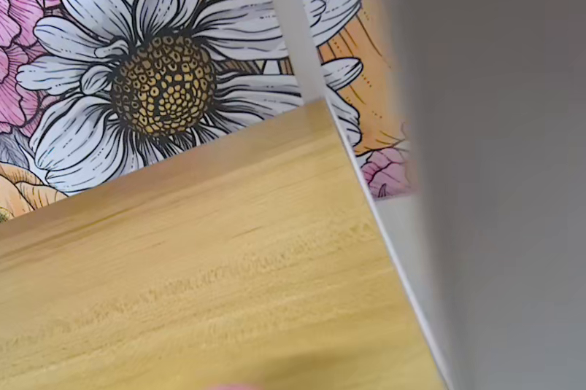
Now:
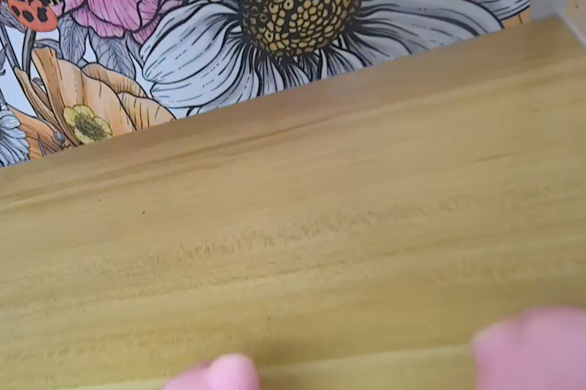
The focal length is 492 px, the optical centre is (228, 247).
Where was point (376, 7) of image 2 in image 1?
[231, 88]
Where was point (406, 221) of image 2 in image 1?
[173, 298]
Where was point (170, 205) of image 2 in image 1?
out of view
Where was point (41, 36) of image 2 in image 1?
out of view
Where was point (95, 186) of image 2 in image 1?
out of view
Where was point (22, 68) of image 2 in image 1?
out of view
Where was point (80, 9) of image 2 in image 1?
out of view
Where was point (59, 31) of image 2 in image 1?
out of view
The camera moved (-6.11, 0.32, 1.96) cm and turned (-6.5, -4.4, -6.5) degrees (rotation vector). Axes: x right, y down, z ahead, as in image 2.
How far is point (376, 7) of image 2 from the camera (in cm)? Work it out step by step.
Same point in image 1: (231, 88)
Lens distortion: small, but non-square pixels can throw off triangulation
Estimated depth ≈ 36.3 cm
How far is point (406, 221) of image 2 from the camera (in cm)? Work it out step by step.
Same point in image 1: (173, 298)
Lens distortion: small
With the camera's turn undone = (173, 298) rotated by (6.5, 4.4, 6.5) degrees = (209, 238)
Disparity in x = 209 - 406 = -197 px
Pixels from centre = 209 - 228 = -19 px
Depth = (focal length · move right - pixels from centre · move ahead) / disparity = (492 · (-6.11) - (-19) · 1.96) / (-197) = (-3006.12 - (-37.24)) / (-197) = -2968.88 / (-197) = 15.1 cm
